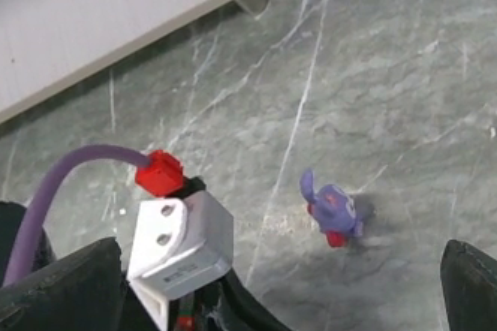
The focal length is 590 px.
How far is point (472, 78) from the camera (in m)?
0.450
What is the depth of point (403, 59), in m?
0.470
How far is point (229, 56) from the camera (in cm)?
52.4
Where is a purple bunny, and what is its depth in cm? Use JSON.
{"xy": [331, 208], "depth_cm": 41.7}
